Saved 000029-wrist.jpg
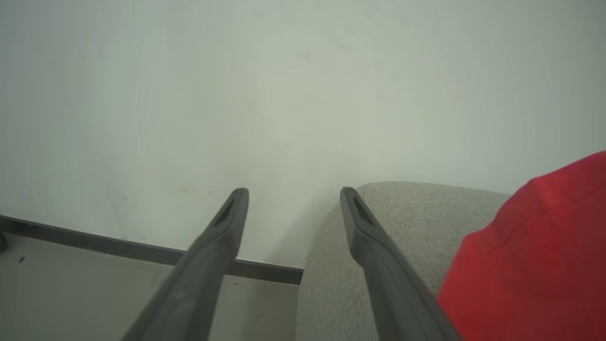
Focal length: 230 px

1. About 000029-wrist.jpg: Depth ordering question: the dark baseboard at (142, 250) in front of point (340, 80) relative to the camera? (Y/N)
N.
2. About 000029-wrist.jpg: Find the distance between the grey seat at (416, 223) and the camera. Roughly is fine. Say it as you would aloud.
Nine inches.
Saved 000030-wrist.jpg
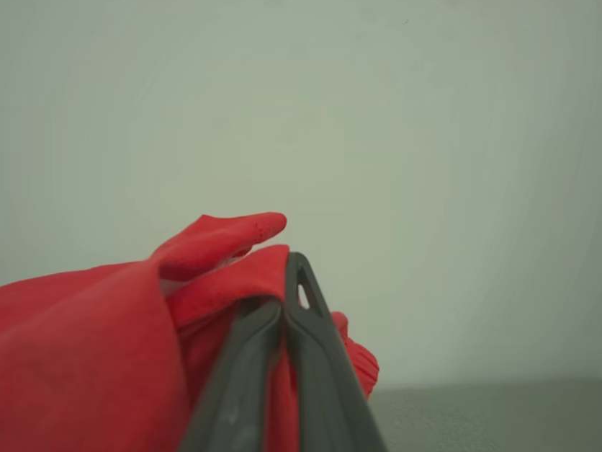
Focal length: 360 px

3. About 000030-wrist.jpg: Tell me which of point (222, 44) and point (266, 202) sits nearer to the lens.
Point (222, 44).
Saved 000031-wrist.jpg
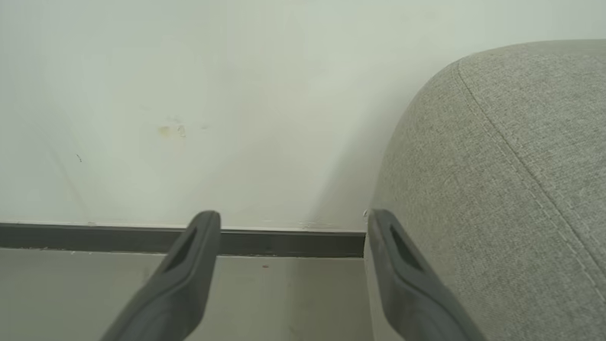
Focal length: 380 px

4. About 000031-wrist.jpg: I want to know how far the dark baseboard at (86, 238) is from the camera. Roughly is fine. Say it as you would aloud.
Twenty-two inches.
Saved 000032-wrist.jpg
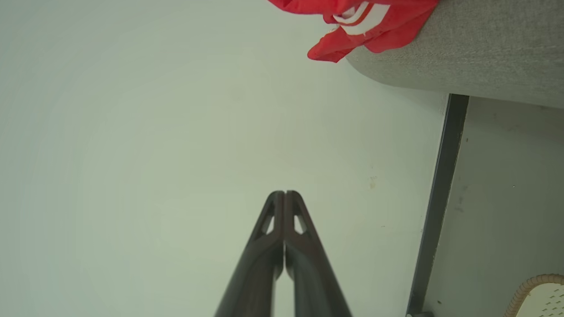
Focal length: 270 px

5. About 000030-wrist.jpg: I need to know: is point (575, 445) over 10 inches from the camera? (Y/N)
Y.
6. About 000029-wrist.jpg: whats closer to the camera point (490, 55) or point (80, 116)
Point (490, 55).
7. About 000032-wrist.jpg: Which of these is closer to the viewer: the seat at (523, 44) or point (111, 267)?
The seat at (523, 44).
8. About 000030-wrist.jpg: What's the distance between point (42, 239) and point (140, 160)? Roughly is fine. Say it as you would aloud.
Six inches.
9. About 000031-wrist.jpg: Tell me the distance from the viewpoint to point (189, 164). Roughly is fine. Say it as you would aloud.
Eighteen inches.
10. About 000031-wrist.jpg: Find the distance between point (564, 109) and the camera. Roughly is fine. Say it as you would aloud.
Eight inches.
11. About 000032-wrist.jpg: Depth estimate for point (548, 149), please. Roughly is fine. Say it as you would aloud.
Seventeen inches.
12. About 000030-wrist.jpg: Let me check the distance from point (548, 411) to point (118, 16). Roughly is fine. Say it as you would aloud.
Thirty-one inches.
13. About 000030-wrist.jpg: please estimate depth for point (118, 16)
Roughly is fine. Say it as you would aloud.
Fifteen inches.
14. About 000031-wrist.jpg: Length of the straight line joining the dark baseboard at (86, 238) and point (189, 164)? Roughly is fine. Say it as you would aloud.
Nine inches.
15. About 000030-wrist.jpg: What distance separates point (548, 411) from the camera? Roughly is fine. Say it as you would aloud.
Twenty-one inches.
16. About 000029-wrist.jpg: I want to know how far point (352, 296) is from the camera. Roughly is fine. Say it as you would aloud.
Eight inches.
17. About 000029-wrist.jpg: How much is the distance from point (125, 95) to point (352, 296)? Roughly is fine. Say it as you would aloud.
Sixteen inches.
